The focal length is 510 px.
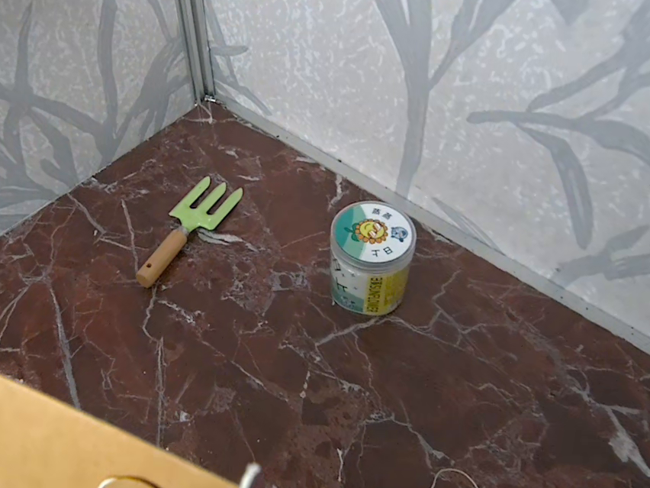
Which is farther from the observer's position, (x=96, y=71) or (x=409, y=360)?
(x=96, y=71)

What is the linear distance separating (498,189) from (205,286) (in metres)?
0.350

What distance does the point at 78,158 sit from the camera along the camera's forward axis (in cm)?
75.0

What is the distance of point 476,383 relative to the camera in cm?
54.5

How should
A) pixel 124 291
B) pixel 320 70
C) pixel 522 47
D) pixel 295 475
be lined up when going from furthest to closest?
pixel 320 70 > pixel 124 291 > pixel 522 47 > pixel 295 475

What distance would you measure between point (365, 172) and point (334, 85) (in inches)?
4.85

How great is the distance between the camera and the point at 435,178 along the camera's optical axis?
67.9 centimetres

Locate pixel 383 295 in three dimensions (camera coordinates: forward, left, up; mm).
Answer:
(561, -54, -50)

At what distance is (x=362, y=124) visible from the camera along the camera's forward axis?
0.708 m

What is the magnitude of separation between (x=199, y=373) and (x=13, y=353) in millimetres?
218

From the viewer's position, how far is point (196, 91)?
0.864 meters

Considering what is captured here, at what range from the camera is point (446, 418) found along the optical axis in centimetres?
52.1

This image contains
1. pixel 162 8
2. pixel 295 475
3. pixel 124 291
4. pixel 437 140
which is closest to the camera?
pixel 295 475

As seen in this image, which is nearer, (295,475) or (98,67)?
(295,475)

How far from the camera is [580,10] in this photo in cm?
48.2

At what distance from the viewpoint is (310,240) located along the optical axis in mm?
651

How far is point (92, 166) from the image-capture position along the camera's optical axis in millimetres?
779

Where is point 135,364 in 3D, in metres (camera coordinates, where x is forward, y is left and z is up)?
(0.531, 0.207, -0.122)

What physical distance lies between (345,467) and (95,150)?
0.579m

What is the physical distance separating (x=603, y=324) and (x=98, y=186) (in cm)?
63.9

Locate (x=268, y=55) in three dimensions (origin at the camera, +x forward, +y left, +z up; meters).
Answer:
(0.746, 0.088, 0.257)

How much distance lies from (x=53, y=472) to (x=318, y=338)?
438mm
